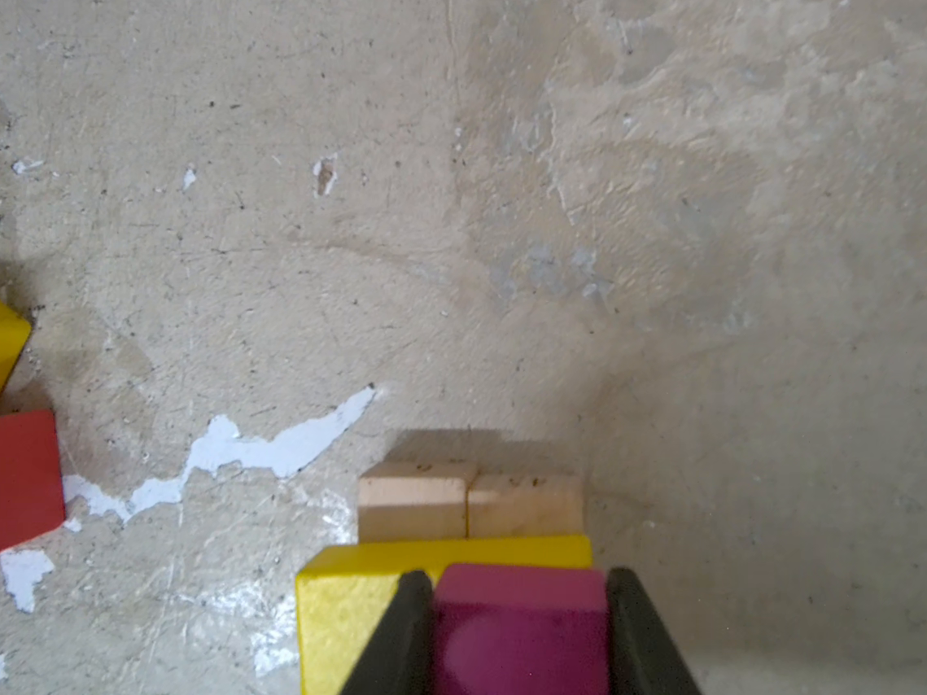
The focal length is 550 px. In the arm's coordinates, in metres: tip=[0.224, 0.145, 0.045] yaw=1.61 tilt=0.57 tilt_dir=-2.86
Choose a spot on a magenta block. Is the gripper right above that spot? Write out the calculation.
Magenta block: at (518, 678)
Spot straight below the gripper: (505, 606)
Error right in the picture ≈ 0.003 m
Error up in the picture ≈ -0.007 m
Picture right, in the arm's axes = (cos(yaw), sin(yaw)) = (cos(1.61), sin(1.61)) = (-0.039, 0.999)
Picture up, in the arm's axes = (-sin(yaw), cos(yaw)) = (-0.999, -0.039)
Move = error right × picture right + error up × picture up = 0.003 × (-0.039, 0.999) + (-0.007) × (-0.999, -0.039) = (0.007, 0.003) m
Goal = tip + move = (0.224, 0.145) + (0.007, 0.003) = (0.231, 0.148) m
Length of the move = √(0.007² + 0.003²) = 0.008 m
Lined up (within 0.02 m)? 0.008 < 0.02, so yes
